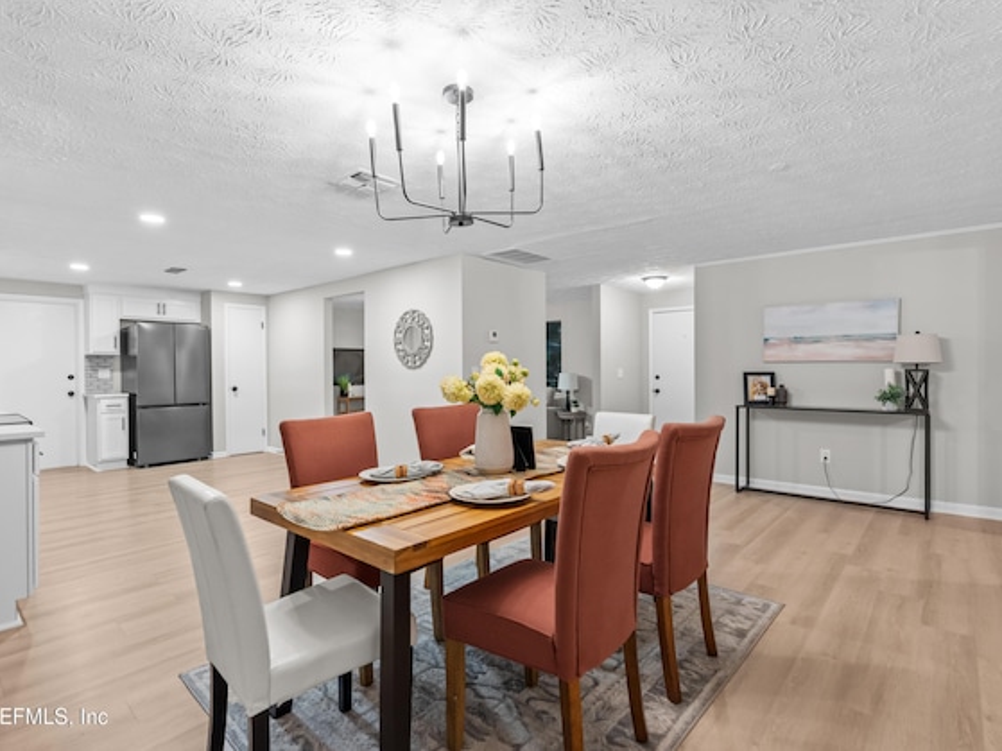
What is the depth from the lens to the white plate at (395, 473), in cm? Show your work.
Edges: (359, 478), (443, 467)
Real size across the line of sight ≈ 34.8 cm
Apparent size = √((443 - 359)² + (478 - 467)²) = 85 px
Focal length ≈ 550 px
Distance from the camera = focal length × real size / apparent size = 550 × 34.8 / 85 = 225.2 cm
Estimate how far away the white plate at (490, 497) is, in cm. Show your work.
Edges: (449, 495), (530, 498)
Real size across the line of sight ≈ 27.5 cm
Apparent size = √((530 - 449)² + (498 - 495)²) = 81 px
Distance from the camera = focal length × real size / apparent size = 550 × 27.5 / 81 = 186.7 cm
